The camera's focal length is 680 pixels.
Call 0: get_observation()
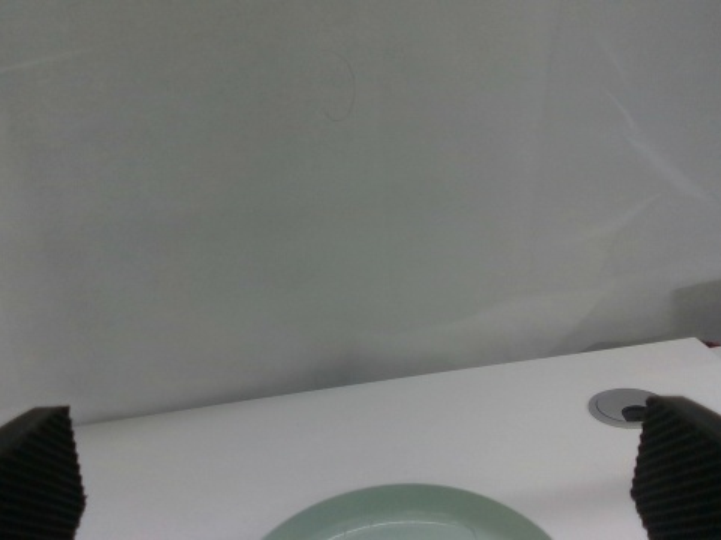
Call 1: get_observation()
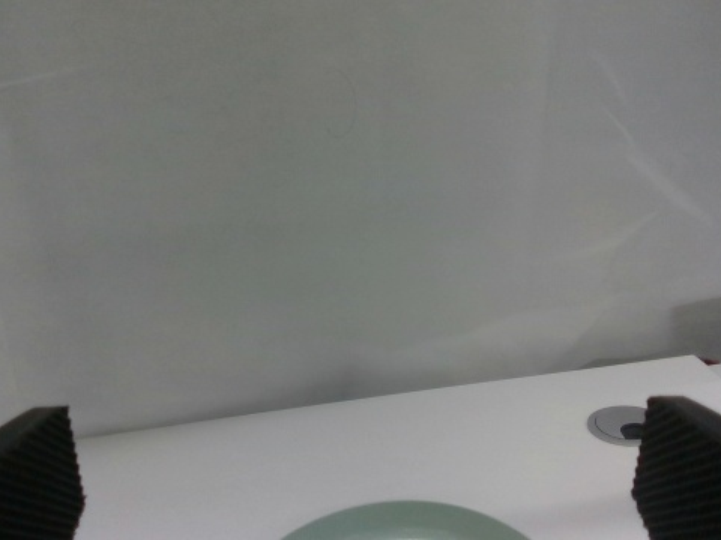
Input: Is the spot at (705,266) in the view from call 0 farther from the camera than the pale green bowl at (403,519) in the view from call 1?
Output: Yes.
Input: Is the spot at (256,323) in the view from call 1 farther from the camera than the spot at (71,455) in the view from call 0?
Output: Yes.
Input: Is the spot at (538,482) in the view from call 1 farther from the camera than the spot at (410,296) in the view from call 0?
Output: No.
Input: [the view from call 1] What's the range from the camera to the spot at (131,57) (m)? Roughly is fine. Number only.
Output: 0.53
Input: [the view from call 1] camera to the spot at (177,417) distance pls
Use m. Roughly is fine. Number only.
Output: 0.62
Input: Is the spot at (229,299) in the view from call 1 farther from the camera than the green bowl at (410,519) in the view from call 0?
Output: Yes.
